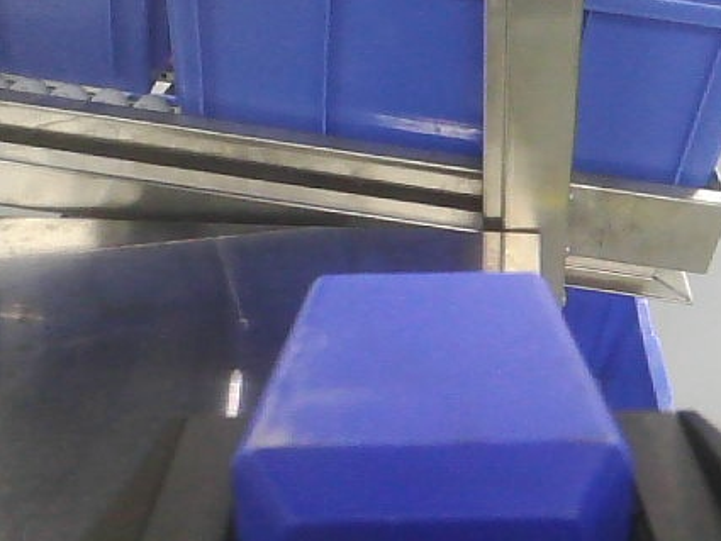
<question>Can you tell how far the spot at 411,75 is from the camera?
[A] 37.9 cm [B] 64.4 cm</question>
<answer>[B] 64.4 cm</answer>
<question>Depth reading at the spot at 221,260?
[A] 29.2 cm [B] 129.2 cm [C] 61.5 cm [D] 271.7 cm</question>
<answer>[C] 61.5 cm</answer>
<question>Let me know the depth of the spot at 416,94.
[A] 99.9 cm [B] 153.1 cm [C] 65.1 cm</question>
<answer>[C] 65.1 cm</answer>
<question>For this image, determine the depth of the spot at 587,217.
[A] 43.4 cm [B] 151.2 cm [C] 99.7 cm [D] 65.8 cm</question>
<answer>[D] 65.8 cm</answer>
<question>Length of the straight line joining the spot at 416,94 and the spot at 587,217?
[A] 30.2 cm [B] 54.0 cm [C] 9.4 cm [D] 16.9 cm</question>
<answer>[D] 16.9 cm</answer>
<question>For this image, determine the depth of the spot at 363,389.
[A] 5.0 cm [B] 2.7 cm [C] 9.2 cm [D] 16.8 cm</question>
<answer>[C] 9.2 cm</answer>
